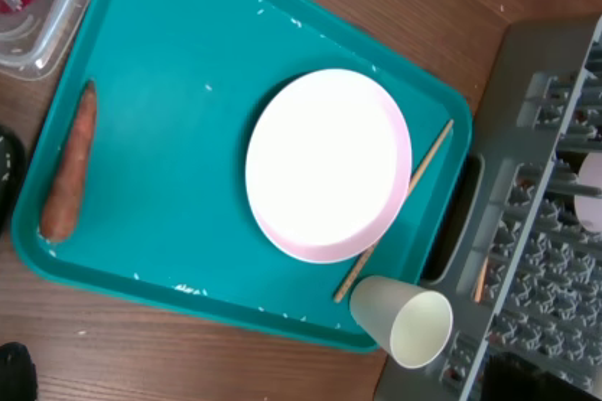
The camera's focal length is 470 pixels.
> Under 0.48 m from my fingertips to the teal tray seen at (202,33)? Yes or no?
yes
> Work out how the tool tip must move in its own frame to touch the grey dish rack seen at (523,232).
right by 0.259 m, down by 0.155 m and forward by 0.329 m
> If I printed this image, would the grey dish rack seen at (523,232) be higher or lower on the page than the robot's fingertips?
higher
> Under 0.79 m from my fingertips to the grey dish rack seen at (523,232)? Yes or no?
yes
